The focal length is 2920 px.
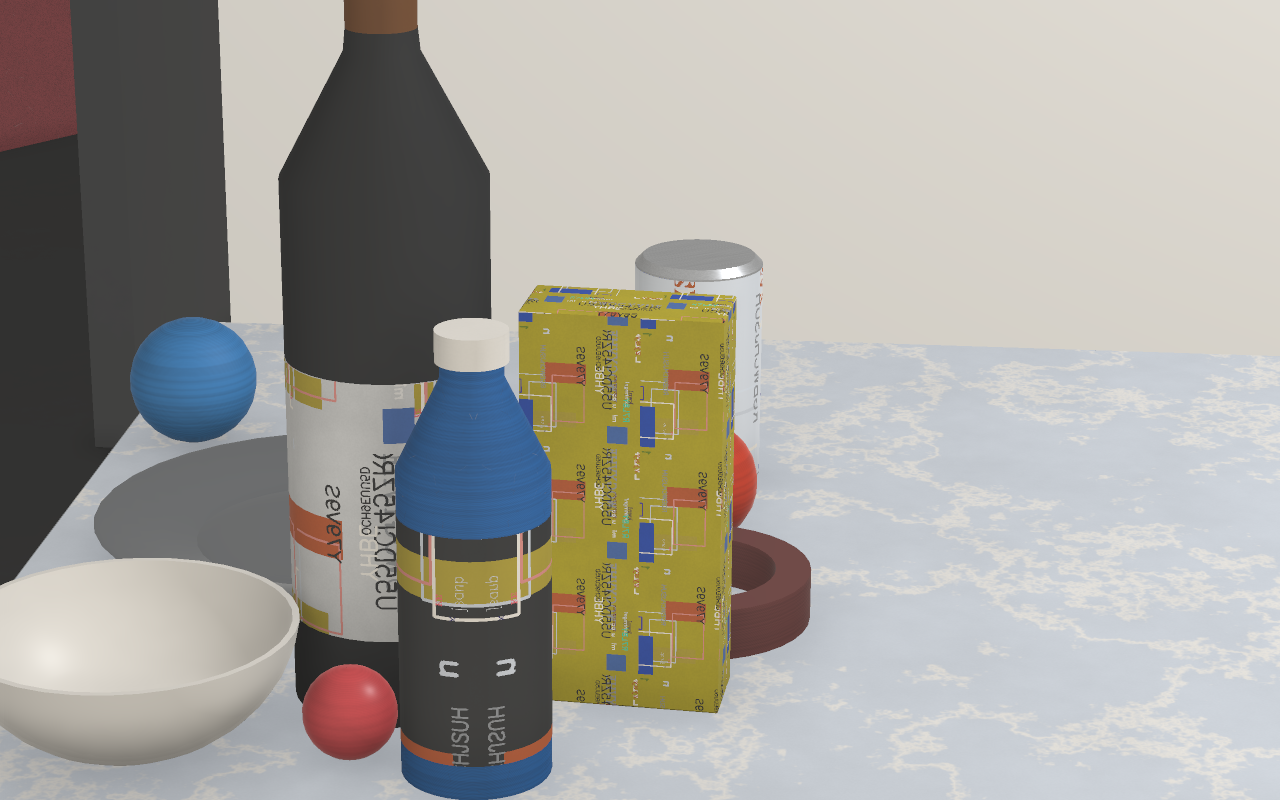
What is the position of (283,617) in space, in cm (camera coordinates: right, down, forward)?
(-15.3, 9.3, 125.5)

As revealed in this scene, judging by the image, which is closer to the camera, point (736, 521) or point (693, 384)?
point (693, 384)

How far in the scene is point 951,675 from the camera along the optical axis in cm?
130.7

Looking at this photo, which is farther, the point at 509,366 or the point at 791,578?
the point at 509,366

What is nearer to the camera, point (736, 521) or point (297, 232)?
point (297, 232)

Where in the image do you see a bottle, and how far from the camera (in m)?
[474, 579], 1.156 m

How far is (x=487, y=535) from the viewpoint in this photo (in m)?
1.15

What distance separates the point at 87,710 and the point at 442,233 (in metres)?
0.24

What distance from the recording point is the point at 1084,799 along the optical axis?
119.2 cm

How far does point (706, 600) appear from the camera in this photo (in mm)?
1250

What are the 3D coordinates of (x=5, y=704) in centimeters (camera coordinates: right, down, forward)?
(-25.5, 12.3, 117.6)

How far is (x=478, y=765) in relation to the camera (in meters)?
1.18

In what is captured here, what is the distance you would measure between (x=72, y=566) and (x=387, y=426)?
17.8 cm

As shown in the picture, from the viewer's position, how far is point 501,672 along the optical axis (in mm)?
1171

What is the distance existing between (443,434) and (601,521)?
0.397 ft

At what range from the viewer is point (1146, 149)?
1826 mm

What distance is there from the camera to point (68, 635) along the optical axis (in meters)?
1.28

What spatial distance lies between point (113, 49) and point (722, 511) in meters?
2.72
